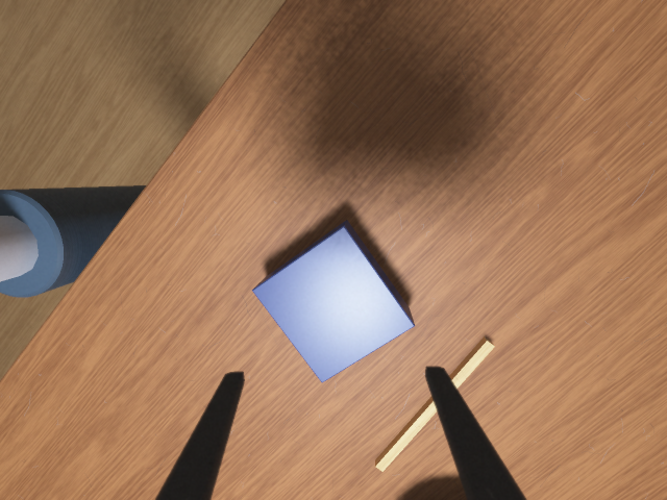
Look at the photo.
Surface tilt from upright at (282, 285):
90 deg
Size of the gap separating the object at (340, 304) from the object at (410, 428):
0.063 m
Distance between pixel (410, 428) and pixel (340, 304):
0.136 m
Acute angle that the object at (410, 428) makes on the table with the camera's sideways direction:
55 deg
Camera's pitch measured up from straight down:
12 deg
